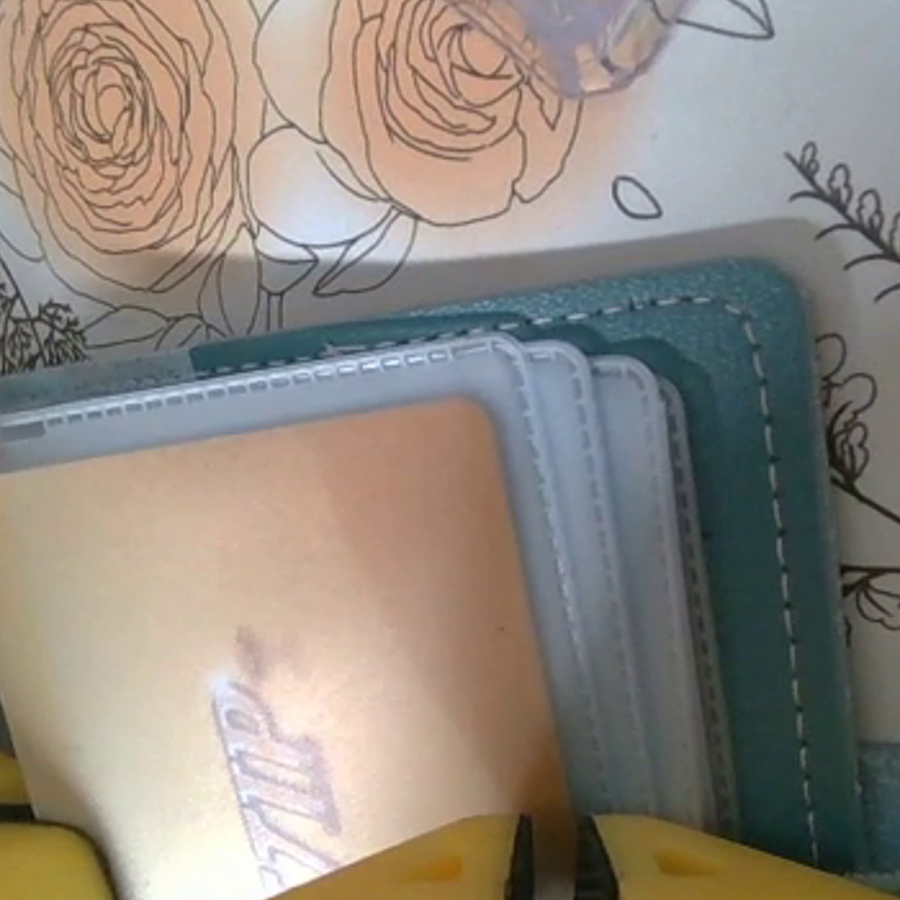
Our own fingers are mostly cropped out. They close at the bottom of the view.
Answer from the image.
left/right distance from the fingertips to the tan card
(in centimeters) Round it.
left: 3
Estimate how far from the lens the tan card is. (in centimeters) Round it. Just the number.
9
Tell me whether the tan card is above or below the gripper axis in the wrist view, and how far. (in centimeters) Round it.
up: 2
